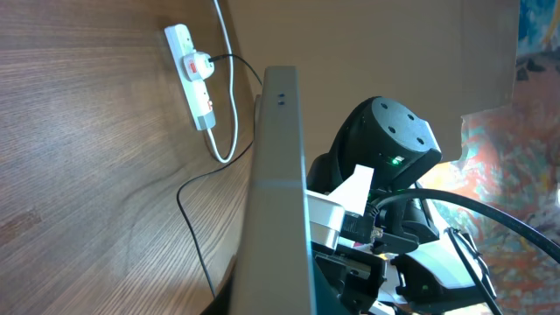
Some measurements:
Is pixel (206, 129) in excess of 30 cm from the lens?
Yes.
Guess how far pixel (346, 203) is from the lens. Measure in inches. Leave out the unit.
6
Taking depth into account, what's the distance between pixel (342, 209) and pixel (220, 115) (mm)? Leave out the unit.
600
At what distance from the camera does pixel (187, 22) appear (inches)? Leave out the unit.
24
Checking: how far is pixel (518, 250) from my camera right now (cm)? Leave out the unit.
268
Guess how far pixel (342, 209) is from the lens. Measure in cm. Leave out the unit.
14
